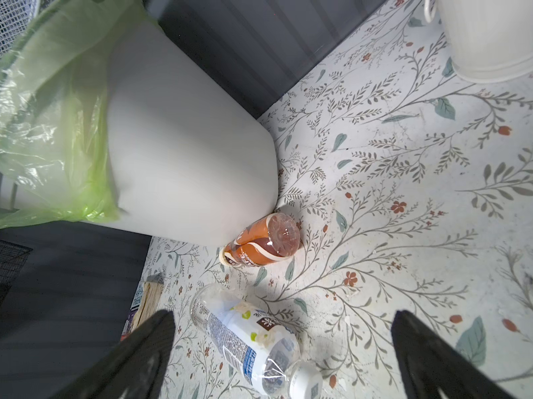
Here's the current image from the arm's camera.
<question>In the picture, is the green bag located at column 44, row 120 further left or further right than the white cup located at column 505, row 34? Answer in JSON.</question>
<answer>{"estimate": "left"}</answer>
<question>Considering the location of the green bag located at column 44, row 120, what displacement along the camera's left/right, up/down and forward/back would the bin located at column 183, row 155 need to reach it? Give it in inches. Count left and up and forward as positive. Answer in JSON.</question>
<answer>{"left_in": 2.5, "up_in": 0.4, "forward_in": -3.6}</answer>
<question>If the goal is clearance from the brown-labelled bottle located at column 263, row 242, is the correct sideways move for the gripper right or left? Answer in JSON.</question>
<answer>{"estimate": "right"}</answer>
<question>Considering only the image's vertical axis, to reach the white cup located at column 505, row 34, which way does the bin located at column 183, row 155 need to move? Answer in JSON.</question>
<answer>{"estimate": "up"}</answer>
